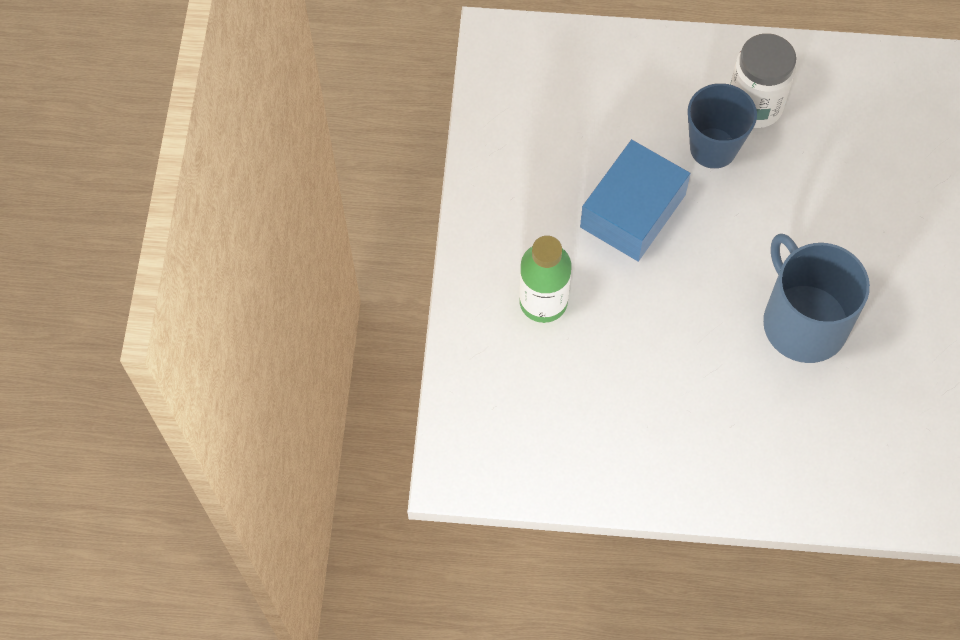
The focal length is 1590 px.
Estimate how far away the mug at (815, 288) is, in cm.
166.9
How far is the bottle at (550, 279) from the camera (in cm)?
162.2
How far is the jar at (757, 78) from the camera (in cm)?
169.8
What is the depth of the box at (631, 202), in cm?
171.6
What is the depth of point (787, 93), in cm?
173.8
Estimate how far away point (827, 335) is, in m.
1.604
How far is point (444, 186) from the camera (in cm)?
175.9
